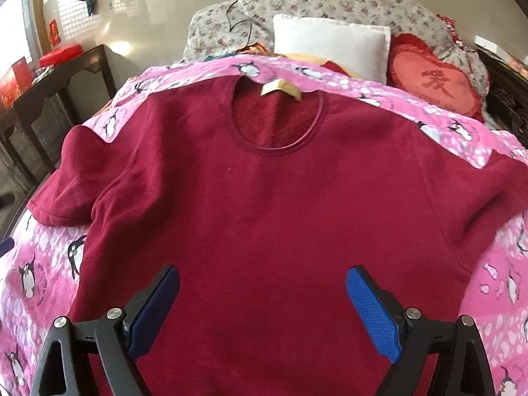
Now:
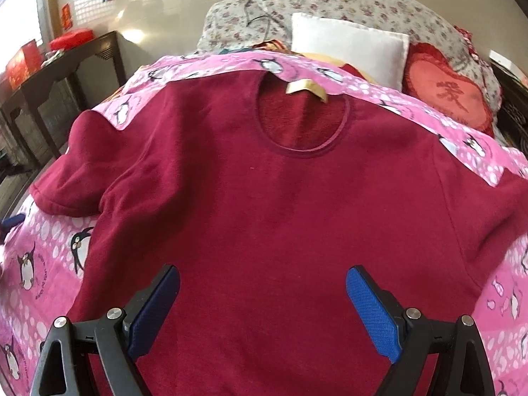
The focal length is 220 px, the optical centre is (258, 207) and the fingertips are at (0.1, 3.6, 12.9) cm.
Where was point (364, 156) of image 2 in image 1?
[337, 149]
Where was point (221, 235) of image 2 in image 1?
[203, 235]
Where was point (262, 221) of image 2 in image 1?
[241, 220]
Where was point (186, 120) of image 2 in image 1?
[166, 128]
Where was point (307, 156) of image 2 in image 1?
[281, 153]
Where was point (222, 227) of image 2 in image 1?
[204, 227]
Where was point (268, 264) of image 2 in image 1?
[249, 261]
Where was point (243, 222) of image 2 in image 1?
[223, 222]
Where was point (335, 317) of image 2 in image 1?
[319, 312]
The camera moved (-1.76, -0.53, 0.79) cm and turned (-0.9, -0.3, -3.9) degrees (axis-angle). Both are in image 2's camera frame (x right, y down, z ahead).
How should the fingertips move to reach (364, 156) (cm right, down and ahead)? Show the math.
Same point in image 1: (337, 149)
Lens distortion: too large to triangulate
Depth by eye ≈ 18.4 cm
Right of the camera ≈ 9.9 cm
Down from the camera ≈ -4.7 cm
Offset = (right, down, depth) - fingertips = (9.9, -4.7, 18.4) - (0.1, 3.6, 12.9) = (9.8, -8.3, 5.5) cm
Would closing now pinch that exact spot? no
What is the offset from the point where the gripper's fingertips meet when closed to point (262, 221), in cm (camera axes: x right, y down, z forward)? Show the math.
Same point in image 1: (241, 220)
Lens distortion: small
With the camera's turn undone = (241, 220) rotated by (0.9, 0.3, 3.9) degrees = (241, 215)
Parallax in x = 241 - 262 = -21 px
Pixels from centre = 241 - 258 = -17 px
Depth = (focal length × move right - pixels from centre × move ahead) / parallax = (220 × (-1.76) - (-17) × 0.79) / (-21) = (-387.2 - (-13.43)) / (-21) = -373.77 / (-21) = 17.8 cm
Right of the camera = (x - centre x) × depth / focal length = (262 - 258) × 17.8 / 220 = 0.3 cm
Down from the camera = (y - centre y) × depth / focal length = (221 - 207) × 17.8 / 220 = 1.1 cm
Offset = (right, down, depth) - fingertips = (0.3, 1.1, 17.8) - (0.1, 3.6, 12.9) = (0.2, -2.5, 4.9) cm
Would closing now pinch that exact spot? no
